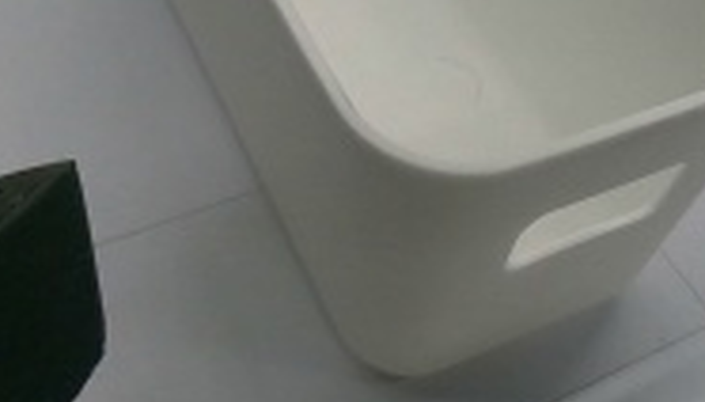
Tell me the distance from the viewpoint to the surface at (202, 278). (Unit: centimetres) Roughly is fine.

22 cm

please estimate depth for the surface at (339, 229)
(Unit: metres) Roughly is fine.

0.17 m

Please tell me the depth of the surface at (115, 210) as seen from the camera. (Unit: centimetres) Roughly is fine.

24 cm

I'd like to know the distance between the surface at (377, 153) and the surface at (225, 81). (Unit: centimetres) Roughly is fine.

12 cm

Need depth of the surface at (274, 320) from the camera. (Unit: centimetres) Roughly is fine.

22 cm

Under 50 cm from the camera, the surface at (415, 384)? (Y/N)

Y

